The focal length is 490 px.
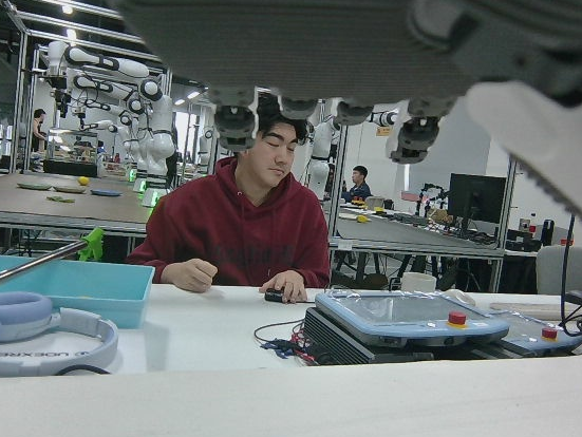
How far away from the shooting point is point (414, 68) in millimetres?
86

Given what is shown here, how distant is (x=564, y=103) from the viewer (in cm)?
7.5

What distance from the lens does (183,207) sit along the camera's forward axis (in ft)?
4.30

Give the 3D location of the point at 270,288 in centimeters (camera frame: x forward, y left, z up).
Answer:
(116.4, 4.7, -16.7)

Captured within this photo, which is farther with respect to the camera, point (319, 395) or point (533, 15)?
point (319, 395)

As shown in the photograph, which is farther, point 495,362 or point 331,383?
point 495,362

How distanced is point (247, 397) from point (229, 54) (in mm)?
467

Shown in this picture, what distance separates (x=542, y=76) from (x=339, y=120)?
11.9 centimetres

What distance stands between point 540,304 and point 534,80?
138.6cm

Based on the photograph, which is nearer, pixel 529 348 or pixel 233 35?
pixel 233 35

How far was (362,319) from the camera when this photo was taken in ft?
2.51

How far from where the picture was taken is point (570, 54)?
6.9 centimetres

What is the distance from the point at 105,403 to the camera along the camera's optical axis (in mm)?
453

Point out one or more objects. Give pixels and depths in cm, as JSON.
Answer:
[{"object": "seated person", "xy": [243, 227], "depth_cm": 129.0}]

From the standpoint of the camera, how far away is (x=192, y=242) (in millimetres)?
1282

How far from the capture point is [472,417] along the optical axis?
0.52 metres

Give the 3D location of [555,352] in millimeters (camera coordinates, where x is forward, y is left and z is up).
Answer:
(847, -465, -235)

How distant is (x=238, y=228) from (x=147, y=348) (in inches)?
22.11
